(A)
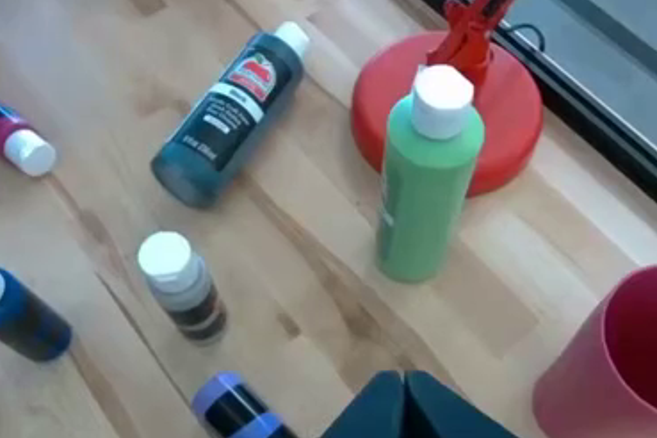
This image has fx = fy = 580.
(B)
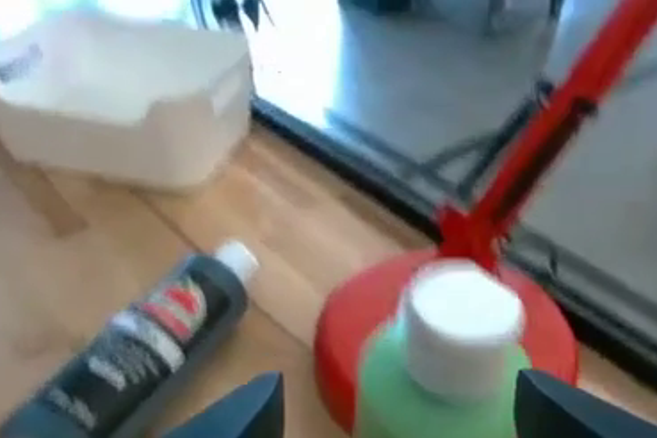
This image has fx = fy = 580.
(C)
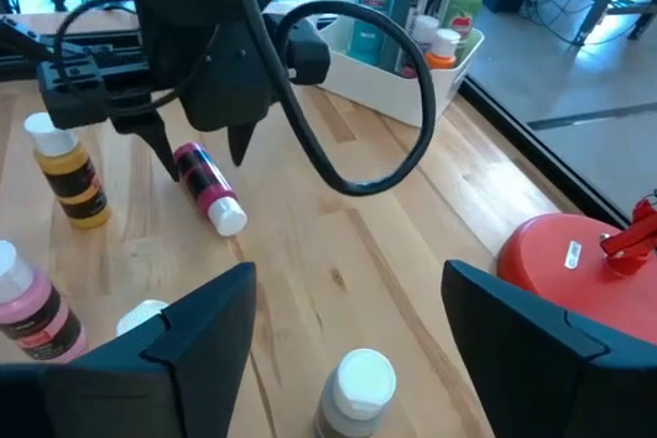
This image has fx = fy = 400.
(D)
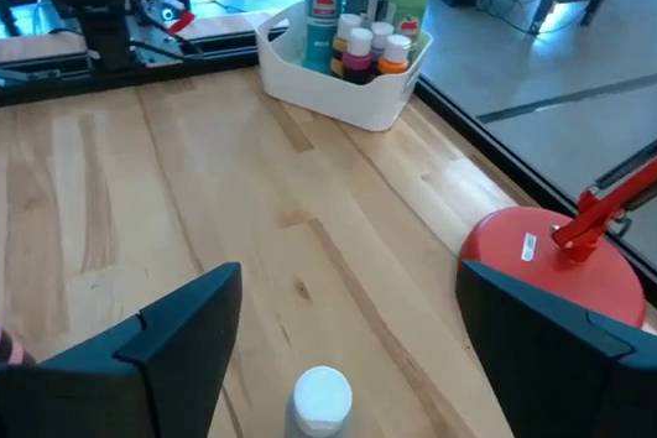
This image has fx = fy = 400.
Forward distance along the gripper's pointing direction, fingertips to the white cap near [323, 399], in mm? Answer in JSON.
{"value_mm": 44}
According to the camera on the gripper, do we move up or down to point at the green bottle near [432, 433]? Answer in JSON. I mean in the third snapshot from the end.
{"value": "down"}
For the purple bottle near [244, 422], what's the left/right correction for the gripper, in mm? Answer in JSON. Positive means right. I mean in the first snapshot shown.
{"right_mm": -76}
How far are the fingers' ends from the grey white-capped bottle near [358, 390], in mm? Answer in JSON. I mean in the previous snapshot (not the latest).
{"value_mm": 89}
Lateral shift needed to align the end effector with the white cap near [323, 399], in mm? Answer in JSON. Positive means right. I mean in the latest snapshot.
{"right_mm": -10}
